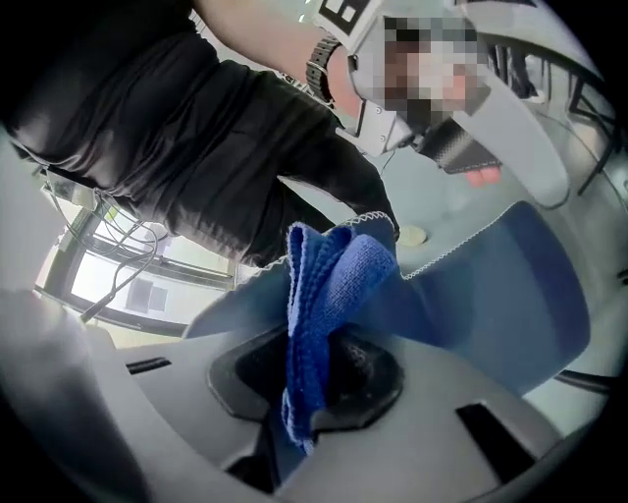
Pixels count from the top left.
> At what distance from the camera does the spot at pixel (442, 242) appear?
Its depth is about 57.4 cm.
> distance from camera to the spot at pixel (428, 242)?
About 62.1 cm from the camera.
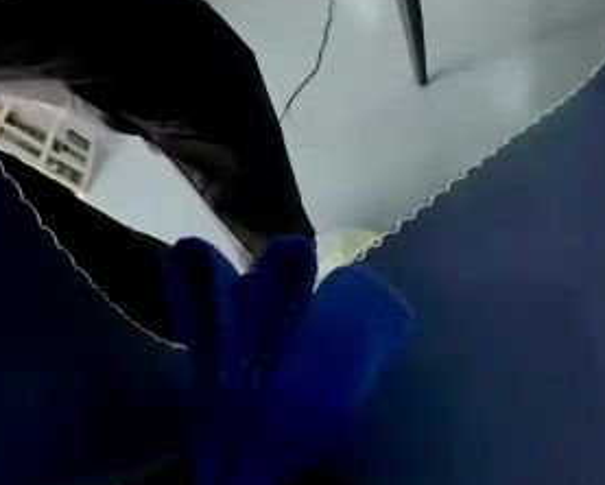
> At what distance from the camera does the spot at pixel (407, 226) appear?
Its depth is about 18.3 cm.
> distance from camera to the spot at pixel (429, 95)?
About 72.5 cm from the camera.
